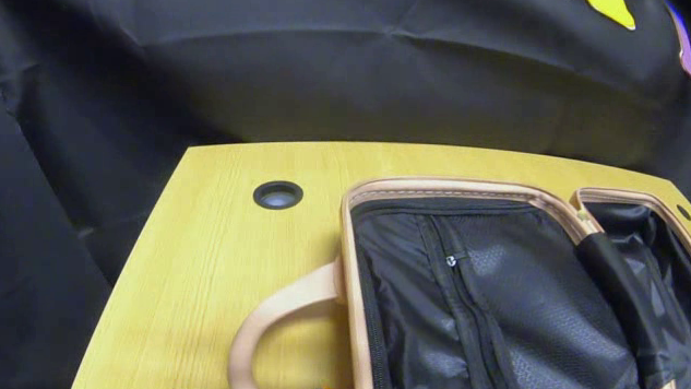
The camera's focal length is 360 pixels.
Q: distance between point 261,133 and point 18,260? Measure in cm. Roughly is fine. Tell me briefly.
A straight line from point 261,133 to point 18,260 would be 44 cm long.

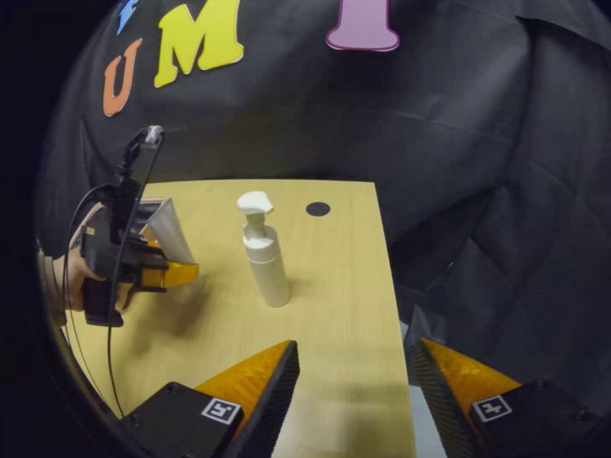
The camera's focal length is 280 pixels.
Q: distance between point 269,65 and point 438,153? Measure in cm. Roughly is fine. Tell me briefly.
A straight line from point 269,65 to point 438,153 would be 52 cm long.

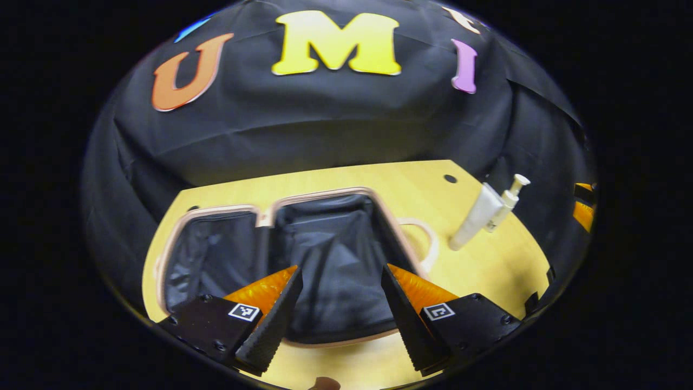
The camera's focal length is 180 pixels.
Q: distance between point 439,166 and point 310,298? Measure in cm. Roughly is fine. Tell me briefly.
A straight line from point 439,166 to point 310,298 would be 66 cm long.

